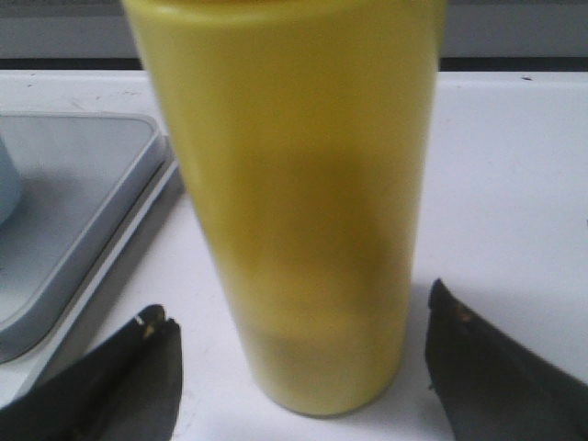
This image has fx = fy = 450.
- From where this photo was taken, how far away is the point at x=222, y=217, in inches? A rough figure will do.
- About 4 in.
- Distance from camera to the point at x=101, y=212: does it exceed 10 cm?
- Yes.
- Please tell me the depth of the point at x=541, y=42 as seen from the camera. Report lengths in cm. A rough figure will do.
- About 31 cm.
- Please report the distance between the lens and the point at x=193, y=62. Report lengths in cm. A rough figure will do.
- About 8 cm.
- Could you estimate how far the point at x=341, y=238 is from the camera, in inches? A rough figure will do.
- About 4 in.
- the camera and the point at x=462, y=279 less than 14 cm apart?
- No.
